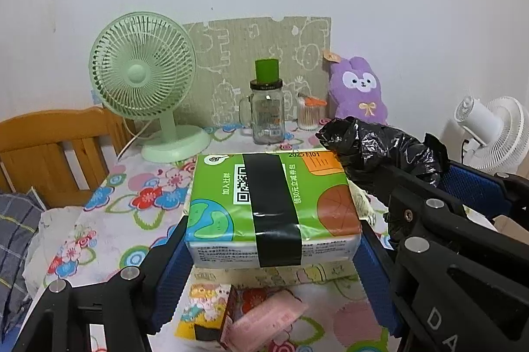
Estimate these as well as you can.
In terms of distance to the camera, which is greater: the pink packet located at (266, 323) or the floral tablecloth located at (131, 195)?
the floral tablecloth
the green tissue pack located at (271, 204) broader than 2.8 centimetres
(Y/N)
Y
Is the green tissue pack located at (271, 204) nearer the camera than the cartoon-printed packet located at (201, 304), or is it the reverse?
the green tissue pack
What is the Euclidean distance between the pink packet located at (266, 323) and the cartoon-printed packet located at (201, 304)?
2.7 inches
